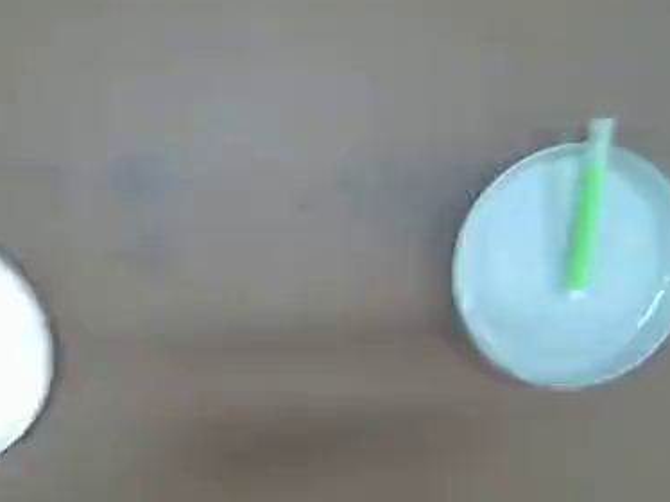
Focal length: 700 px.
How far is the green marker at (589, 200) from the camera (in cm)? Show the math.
Actual span: about 13.1 cm
Opposite edges: (576, 293), (602, 119)
Apparent span = sqrt((602 - 576)^2 + (293 - 119)^2) = 176 px
Distance = focal length * actual span / apparent span = 700 * 13.1 / 176 = 52.1 cm
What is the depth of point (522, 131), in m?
0.530
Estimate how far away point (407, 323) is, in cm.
55.3
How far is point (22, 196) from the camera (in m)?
0.533
